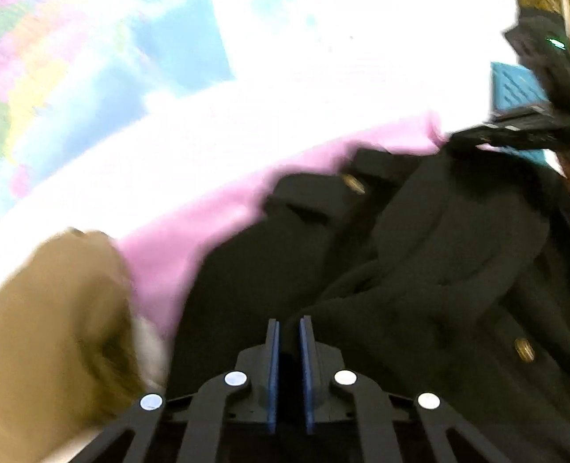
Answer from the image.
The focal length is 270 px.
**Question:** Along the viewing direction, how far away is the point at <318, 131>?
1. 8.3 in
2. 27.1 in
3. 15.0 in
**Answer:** 3. 15.0 in

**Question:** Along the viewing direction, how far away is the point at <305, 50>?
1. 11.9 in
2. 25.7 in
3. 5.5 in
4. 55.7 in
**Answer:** 1. 11.9 in

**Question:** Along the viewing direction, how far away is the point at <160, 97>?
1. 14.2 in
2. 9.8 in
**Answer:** 2. 9.8 in

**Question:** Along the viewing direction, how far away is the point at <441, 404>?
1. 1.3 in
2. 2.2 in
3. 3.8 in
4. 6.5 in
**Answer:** 2. 2.2 in

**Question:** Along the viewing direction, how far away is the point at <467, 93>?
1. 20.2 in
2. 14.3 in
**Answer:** 1. 20.2 in

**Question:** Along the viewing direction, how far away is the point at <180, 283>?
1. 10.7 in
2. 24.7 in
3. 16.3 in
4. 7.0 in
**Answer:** 1. 10.7 in

